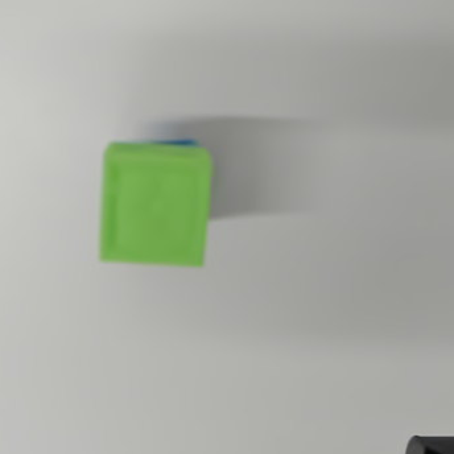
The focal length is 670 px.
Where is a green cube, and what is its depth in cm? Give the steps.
Location: (156, 211)
Opposite edges: (104, 201), (209, 206)
Size in pixels = √((209 − 104)² + (206 − 201)²) = 105 px
Real size ≈ 5.2 cm
Depth = focal length × real size / size in pixels = 670 × 5.2 / 105 = 33.2 cm
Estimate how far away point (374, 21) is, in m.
0.405
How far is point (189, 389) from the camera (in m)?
0.475
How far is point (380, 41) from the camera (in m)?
0.408
